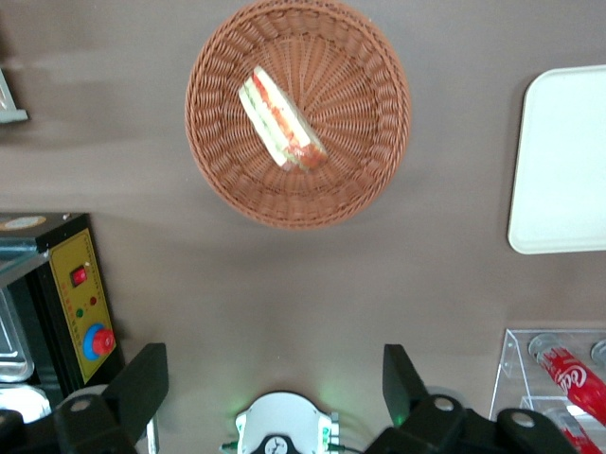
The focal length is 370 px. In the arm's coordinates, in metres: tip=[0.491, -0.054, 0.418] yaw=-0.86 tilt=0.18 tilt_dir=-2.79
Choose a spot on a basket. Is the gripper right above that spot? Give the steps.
Basket: pixel (335, 65)
Where the gripper would land: (312, 178)
Error right in the picture ≈ 0.033 m
Error up in the picture ≈ 0.153 m
Picture right, in the arm's axes = (cos(yaw), sin(yaw)) = (cos(-0.86), sin(-0.86)) = (0.652, -0.758)
Picture up, in the arm's axes = (-sin(yaw), cos(yaw)) = (0.758, 0.652)
Move = error right × picture right + error up × picture up = 0.033 × (0.652, -0.758) + 0.153 × (0.758, 0.652) = (0.137, 0.075) m
Goal = tip + move = (0.491, -0.054) + (0.137, 0.075) = (0.628, 0.021) m
Length of the move = √(0.137² + 0.075²) = 0.156 m
Lined up (within 0.02 m)? 0.156 ≥ 0.02, so no
